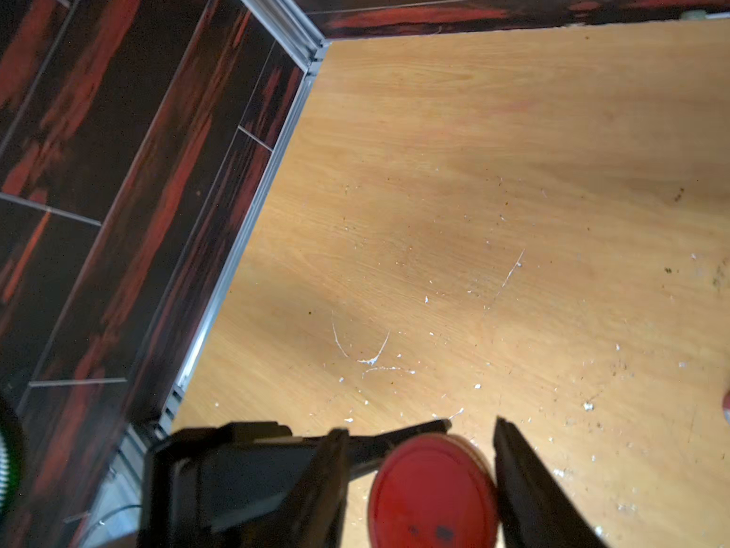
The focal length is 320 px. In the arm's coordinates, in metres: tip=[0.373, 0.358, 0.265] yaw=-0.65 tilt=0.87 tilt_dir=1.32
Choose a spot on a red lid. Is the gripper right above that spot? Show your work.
Red lid: pixel (432, 492)
Spot straight below the gripper: (415, 442)
Error right in the image ≈ 0.012 m
Error up in the image ≈ -0.007 m
Image right, in the arm's axes = (cos(yaw), sin(yaw)) = (cos(-0.65), sin(-0.65)) = (0.796, -0.605)
Image up, in the arm's axes = (-sin(yaw), cos(yaw)) = (0.605, 0.796)
Move = error right × image right + error up × image up = 0.012 × (0.796, -0.605) + (-0.007) × (0.605, 0.796) = (0.005, -0.013) m
Goal = tip + move = (0.373, 0.358) + (0.005, -0.013) = (0.378, 0.345) m
Distance to move = √(0.005² + (-0.013)²) = 0.014 m
Lined up (within 0.02 m)? 0.014 < 0.02, so yes
